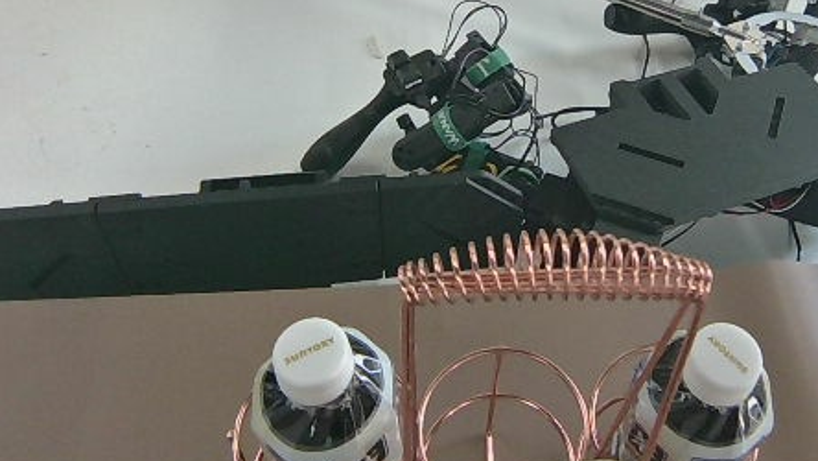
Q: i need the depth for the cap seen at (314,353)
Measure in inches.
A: Roughly 12.8 in.
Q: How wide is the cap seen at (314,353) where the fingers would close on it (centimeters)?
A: Roughly 2.9 cm.
